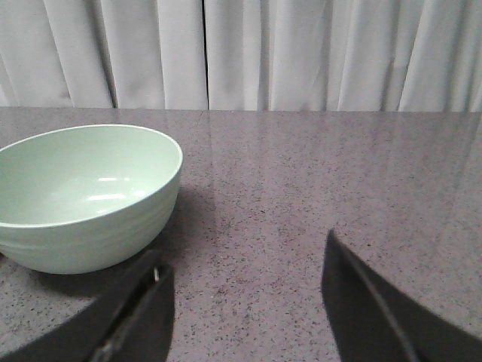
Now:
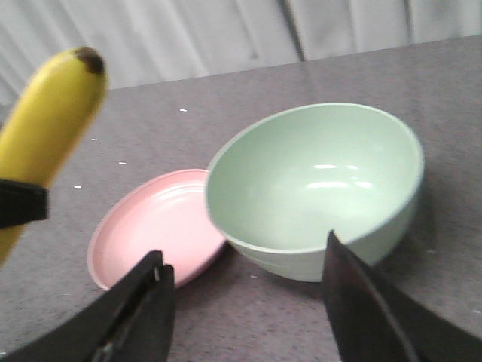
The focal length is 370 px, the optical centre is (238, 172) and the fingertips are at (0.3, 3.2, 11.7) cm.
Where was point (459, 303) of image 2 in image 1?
[198, 284]
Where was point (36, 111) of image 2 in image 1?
out of view
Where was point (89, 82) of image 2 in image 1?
out of view
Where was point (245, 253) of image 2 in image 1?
out of view
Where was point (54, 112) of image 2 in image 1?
out of view
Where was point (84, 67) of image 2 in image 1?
out of view
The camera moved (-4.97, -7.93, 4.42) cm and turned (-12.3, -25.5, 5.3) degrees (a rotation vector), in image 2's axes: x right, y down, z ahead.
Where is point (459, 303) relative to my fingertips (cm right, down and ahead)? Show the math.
In image 1: (198, 284)
Lens distortion: small
With the camera's turn undone = (198, 284) rotated by (12.3, 25.5, -5.3) degrees = (374, 200)
Shift in y = 200 − 303 = -103 px
Pixels from centre = 200 − 172 = 28 px
Depth = (focal length × move down − pixels from centre × move ahead) / shift = (370 × (-7.93) − 28 × 4.42) / (-103) = (-2934.1 − 123.76) / (-103) = -3057.86 / (-103) = 29.7 cm
Right of the camera ≈ 17.6 cm
Down from the camera ≈ 10.4 cm
Offset = (right, down, depth) − fingertips = (17.6, 10.4, 29.7) − (0.3, 3.2, 11.7) = (17.3, 7.2, 18.0) cm
Between the fingers? no
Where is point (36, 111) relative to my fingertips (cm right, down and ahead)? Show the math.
In image 1: out of view, so can't triangulate
Estimated depth ≈ 20.6 cm
Right of the camera ≈ -11.1 cm
Down from the camera ≈ -3.3 cm
Offset = (right, down, depth) − fingertips = (-11.1, -3.3, 20.6) − (0.3, 3.2, 11.7) = (-11.4, -6.5, 8.9) cm
Between the fingers? no
